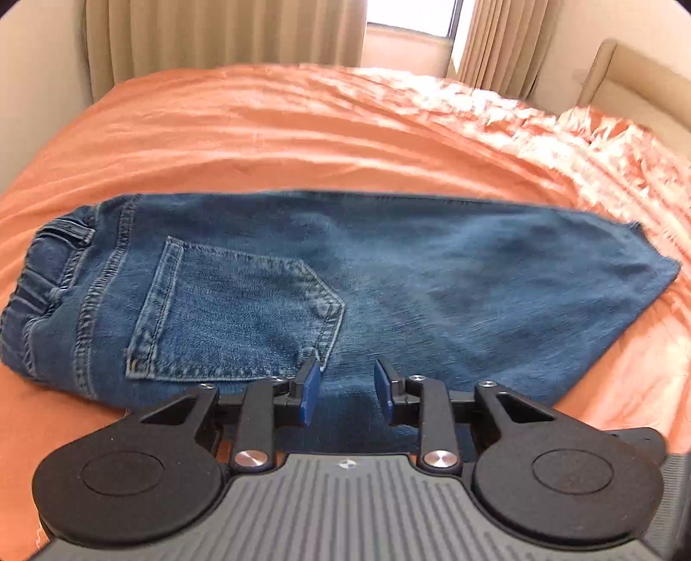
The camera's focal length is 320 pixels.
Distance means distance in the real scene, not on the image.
The direct distance between the spot at pixel column 233, row 153 and the spot at pixel column 227, row 100 works out to 0.279 m.
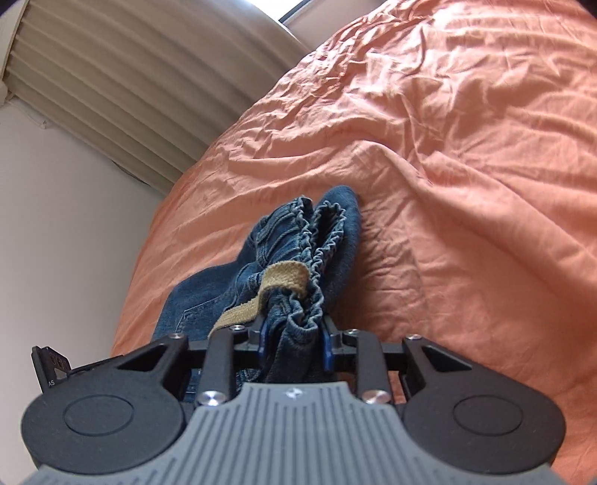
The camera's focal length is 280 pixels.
The direct distance between the spot at pixel column 440, row 294 and the spot at pixel column 428, row 169 works out to 0.128 m.
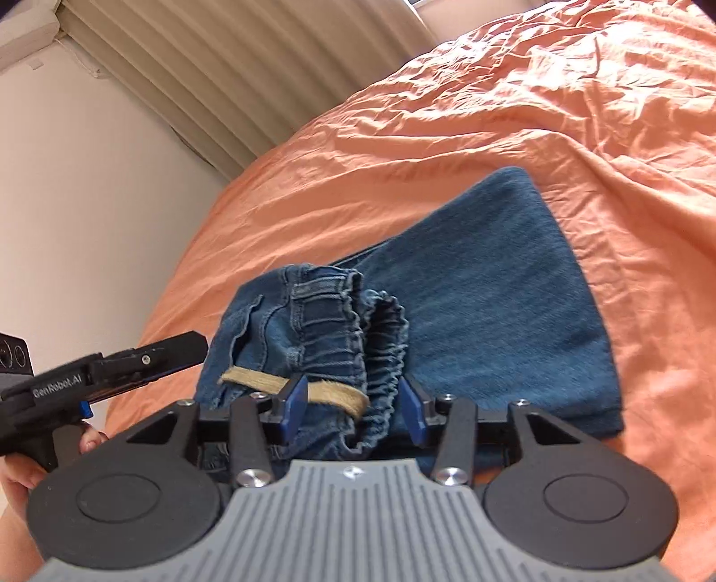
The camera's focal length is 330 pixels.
The direct distance between the spot at pixel column 196, row 427 and the spot at pixel column 89, row 178 works out to 1.716 m.
